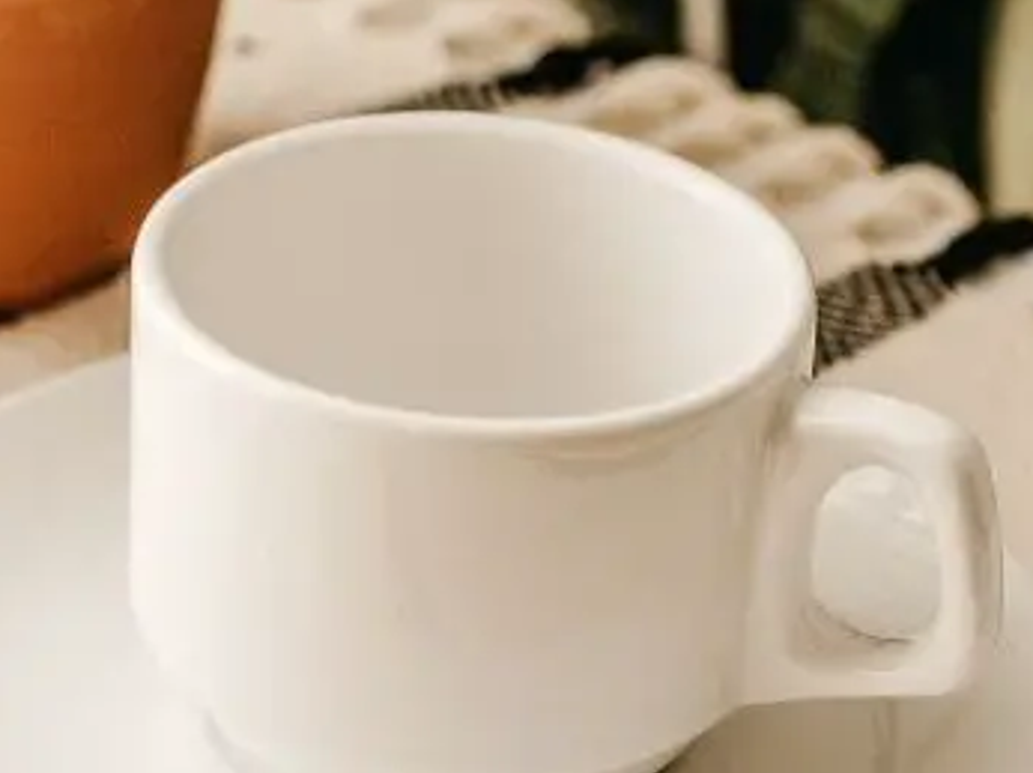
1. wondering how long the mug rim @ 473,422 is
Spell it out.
nine centimetres
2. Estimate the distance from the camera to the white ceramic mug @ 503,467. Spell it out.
fifty-one centimetres
